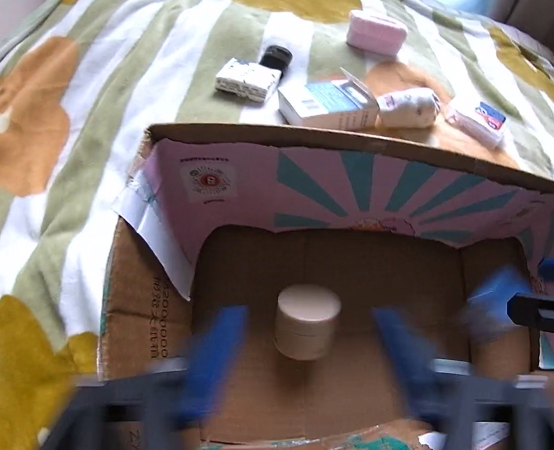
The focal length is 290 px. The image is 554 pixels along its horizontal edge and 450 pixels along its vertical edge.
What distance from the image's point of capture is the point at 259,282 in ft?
0.59

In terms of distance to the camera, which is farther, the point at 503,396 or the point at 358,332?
the point at 358,332

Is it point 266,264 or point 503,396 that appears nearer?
point 503,396

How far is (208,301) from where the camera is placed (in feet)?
0.56

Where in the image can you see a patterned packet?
(246, 79)

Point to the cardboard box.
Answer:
(356,147)

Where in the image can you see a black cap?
(277, 58)

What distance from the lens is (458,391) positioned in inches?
2.29

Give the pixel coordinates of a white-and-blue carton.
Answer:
[331,104]

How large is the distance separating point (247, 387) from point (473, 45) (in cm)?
61.8

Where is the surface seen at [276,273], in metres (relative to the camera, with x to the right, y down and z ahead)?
(0.000, 0.031, 0.184)

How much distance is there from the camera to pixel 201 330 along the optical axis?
0.533 feet

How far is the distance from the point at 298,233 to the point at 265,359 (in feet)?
0.29

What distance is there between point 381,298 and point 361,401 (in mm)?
70

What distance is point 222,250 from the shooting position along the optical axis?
190 millimetres

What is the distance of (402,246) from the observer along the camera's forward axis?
20.5 cm

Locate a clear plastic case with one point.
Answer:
[479,122]

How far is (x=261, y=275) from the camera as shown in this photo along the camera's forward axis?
7.21 inches

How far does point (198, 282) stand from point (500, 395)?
170mm

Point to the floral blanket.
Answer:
[51, 147]

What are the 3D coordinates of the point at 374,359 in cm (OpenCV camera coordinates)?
(5.9, 8.2, 15.7)

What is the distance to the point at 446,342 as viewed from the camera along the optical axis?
6.57 inches

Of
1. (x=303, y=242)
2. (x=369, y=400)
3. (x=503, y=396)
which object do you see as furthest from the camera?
(x=303, y=242)
